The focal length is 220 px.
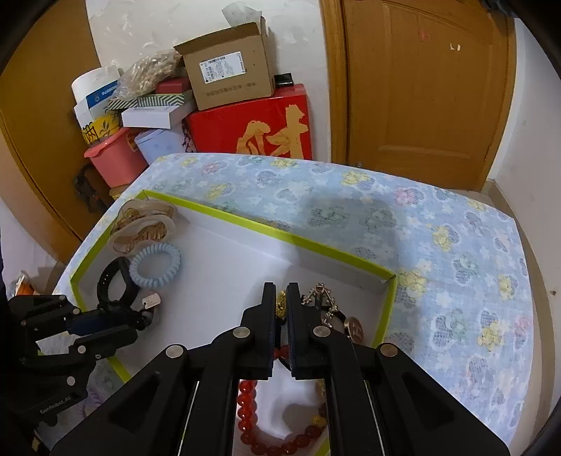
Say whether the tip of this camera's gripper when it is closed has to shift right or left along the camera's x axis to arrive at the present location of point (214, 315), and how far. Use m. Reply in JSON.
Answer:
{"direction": "left", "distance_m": 0.050}

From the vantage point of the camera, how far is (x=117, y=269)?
0.187m

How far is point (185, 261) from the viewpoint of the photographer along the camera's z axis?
0.187m

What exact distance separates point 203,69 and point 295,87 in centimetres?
30.7

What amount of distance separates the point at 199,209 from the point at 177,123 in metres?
0.532

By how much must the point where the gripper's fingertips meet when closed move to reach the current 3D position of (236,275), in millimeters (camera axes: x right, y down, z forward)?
(-36, -4, 41)

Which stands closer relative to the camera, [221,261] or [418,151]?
[221,261]

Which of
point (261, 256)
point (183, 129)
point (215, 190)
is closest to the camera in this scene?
point (261, 256)

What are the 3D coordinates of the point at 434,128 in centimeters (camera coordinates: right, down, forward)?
(63.7, -43.7, 63.3)

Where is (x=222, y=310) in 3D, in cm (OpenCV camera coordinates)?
(-4.3, 5.7, 15.3)

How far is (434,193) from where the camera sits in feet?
0.635

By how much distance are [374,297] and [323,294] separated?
36 mm

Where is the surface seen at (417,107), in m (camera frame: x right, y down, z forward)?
(0.523, -0.484, 0.582)

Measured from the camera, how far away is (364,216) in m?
0.191

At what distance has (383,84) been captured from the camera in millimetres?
548

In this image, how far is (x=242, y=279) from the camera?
0.549ft

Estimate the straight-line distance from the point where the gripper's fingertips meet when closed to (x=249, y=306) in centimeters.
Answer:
3.6

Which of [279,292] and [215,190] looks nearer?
[279,292]

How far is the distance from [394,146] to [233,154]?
2.442 feet

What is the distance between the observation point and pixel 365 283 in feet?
0.444

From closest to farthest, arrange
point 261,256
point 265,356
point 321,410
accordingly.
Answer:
point 265,356 → point 321,410 → point 261,256

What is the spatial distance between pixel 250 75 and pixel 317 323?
654 millimetres

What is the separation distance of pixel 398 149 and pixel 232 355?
94.3 cm

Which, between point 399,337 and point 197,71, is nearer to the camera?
point 399,337

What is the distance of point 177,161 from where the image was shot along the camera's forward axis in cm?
32.1

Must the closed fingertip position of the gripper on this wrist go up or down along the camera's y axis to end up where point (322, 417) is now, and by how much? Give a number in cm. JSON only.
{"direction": "down", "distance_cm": 7.2}

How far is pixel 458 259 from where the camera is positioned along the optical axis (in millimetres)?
143
